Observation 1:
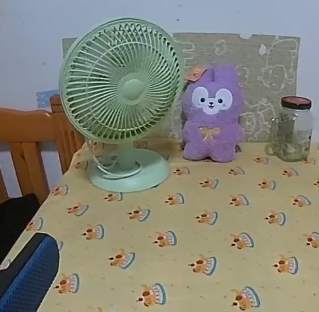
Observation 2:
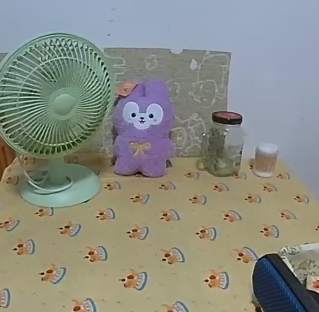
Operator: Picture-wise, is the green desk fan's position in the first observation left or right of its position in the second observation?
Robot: Right
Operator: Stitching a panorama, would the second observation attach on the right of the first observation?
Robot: Yes
